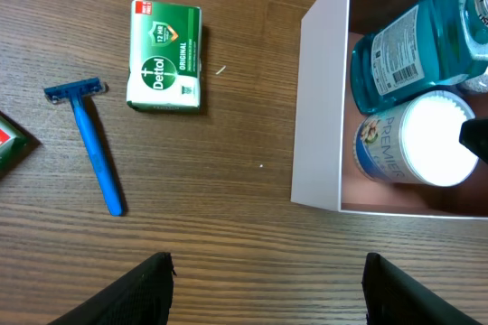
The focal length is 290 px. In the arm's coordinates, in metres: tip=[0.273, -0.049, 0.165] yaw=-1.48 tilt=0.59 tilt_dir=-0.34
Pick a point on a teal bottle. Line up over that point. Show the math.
Teal bottle: at (430, 51)
Going straight down, the gripper lands at: (214, 213)
Offset right in the picture ≈ 0.145 m
Offset up in the picture ≈ 0.127 m
Picture right, in the arm's axes = (cos(yaw), sin(yaw)) = (cos(-1.48), sin(-1.48)) = (0.091, -0.996)
Picture up, in the arm's axes = (-sin(yaw), cos(yaw)) = (0.996, 0.091)
Move = offset right × picture right + offset up × picture up = 0.145 × (0.091, -0.996) + 0.127 × (0.996, 0.091) = (0.140, -0.133) m
Target = tip + move = (0.273, -0.049) + (0.140, -0.133) = (0.413, -0.182) m
Distance to move = √(0.140² + (-0.133)²) = 0.193 m
Lined up before the move (within 0.02 m)? 0.193 ≥ 0.02, so no
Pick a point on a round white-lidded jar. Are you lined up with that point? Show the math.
Round white-lidded jar: at (408, 149)
Going straight down, the gripper lands at: (214, 213)
Offset right in the picture ≈ 0.145 m
Offset up in the picture ≈ 0.057 m
Picture right, in the arm's axes = (cos(yaw), sin(yaw)) = (cos(-1.48), sin(-1.48)) = (0.091, -0.996)
Picture up, in the arm's axes = (-sin(yaw), cos(yaw)) = (0.996, 0.091)
Move = offset right × picture right + offset up × picture up = 0.145 × (0.091, -0.996) + 0.057 × (0.996, 0.091) = (0.070, -0.139) m
Target = tip + move = (0.273, -0.049) + (0.070, -0.139) = (0.343, -0.188) m
Distance to move = √(0.070² + (-0.139)²) = 0.156 m
Lined up (within 0.02 m)? 0.156 ≥ 0.02, so no
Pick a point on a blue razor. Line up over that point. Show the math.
Blue razor: at (71, 91)
Going straight down, the gripper lands at: (214, 213)
Offset right in the picture ≈ -0.116 m
Offset up in the picture ≈ 0.099 m
Picture right, in the arm's axes = (cos(yaw), sin(yaw)) = (cos(-1.48), sin(-1.48)) = (0.091, -0.996)
Picture up, in the arm's axes = (-sin(yaw), cos(yaw)) = (0.996, 0.091)
Move = offset right × picture right + offset up × picture up = -0.116 × (0.091, -0.996) + 0.099 × (0.996, 0.091) = (0.088, 0.125) m
Target = tip + move = (0.273, -0.049) + (0.088, 0.125) = (0.361, 0.076) m
Distance to move = √(0.088² + 0.125²) = 0.153 m
Lined up before the move (within 0.02 m)? 0.153 ≥ 0.02, so no
